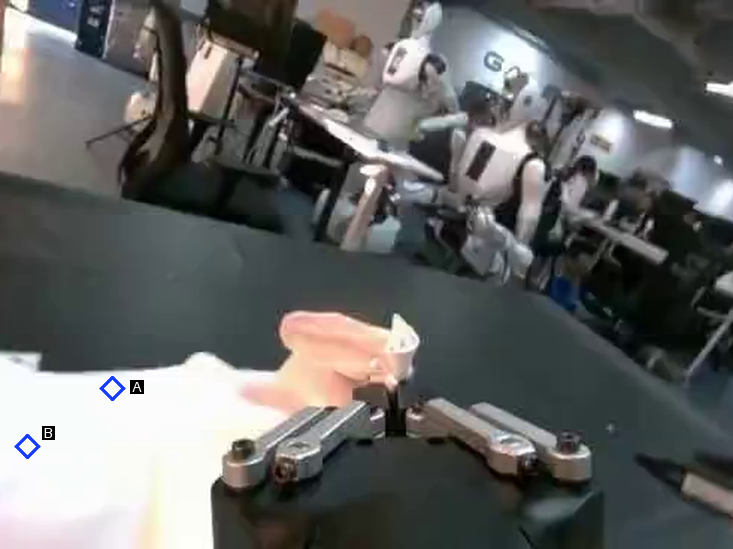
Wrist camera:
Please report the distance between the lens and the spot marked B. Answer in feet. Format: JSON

{"estimate_ft": 0.8}

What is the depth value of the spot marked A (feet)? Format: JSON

{"estimate_ft": 1.0}

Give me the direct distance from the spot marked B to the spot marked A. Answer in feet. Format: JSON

{"estimate_ft": 0.2}

